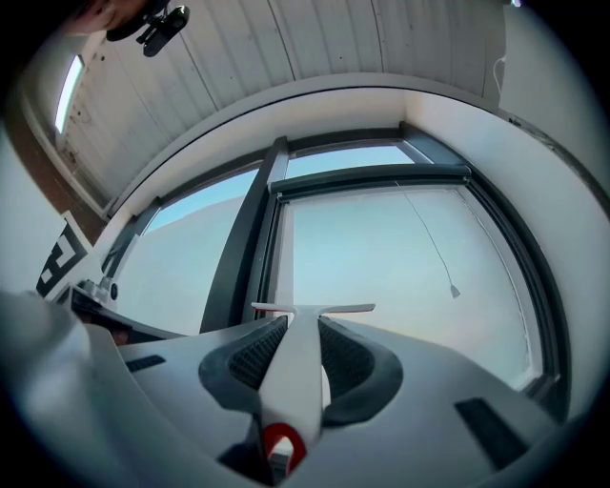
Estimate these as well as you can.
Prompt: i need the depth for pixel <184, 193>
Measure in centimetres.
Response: Pixel <184, 193> sits about 121.6 cm away.

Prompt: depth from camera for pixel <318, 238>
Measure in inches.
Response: Depth: 18.2 in.

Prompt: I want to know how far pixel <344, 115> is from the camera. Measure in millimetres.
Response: 781 mm from the camera.

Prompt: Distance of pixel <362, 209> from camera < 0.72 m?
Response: yes

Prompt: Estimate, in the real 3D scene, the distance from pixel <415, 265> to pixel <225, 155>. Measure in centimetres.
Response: Around 144.1 cm, point to point.

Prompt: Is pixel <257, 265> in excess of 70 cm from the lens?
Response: no

